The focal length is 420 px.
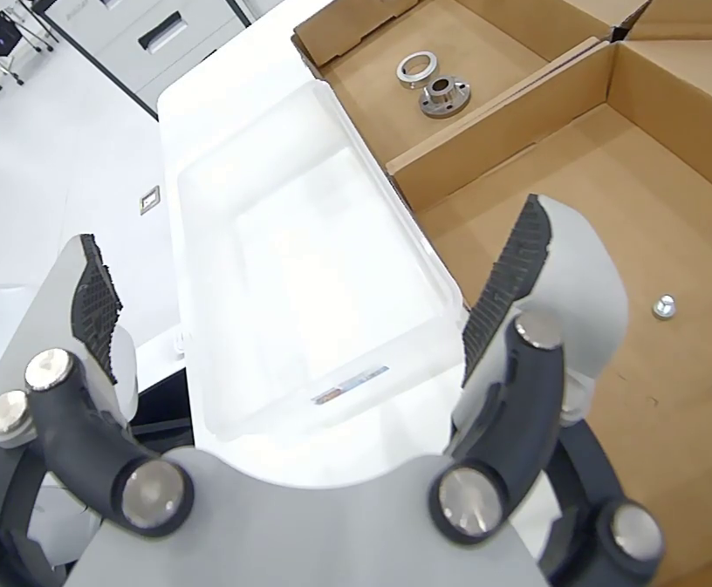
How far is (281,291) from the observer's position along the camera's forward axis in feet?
1.452

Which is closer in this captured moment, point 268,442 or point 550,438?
point 550,438

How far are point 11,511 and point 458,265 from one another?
1.108ft

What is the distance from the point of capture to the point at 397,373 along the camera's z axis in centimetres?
33.4

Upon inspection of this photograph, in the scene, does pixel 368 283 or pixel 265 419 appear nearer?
pixel 265 419

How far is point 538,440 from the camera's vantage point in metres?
0.071

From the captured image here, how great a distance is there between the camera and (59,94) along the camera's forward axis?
2.967 metres

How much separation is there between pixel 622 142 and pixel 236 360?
1.349 ft

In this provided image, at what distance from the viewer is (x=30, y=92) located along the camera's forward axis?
130.96 inches

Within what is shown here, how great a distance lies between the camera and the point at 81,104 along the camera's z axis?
2.685 m

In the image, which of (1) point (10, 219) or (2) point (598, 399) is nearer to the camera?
(2) point (598, 399)

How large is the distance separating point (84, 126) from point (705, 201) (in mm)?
3182

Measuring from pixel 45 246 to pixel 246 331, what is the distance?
2240 millimetres

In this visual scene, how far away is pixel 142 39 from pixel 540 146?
3.238 ft

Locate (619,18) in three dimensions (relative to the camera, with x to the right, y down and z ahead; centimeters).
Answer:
(22.4, -22.8, 32.5)

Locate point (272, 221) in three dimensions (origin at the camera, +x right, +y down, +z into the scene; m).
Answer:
(-0.104, -0.083, 0.485)

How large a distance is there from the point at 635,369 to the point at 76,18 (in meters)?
1.177

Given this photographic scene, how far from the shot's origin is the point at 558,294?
0.083 meters

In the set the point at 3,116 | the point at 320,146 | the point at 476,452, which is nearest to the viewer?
the point at 476,452

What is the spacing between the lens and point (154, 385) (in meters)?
0.882

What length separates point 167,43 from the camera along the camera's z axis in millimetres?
917

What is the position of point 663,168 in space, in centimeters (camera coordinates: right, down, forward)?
(24.4, -9.7, 33.2)

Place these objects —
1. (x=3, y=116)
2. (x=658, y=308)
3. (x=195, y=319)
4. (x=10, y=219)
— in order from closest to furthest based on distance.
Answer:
1. (x=658, y=308)
2. (x=195, y=319)
3. (x=10, y=219)
4. (x=3, y=116)
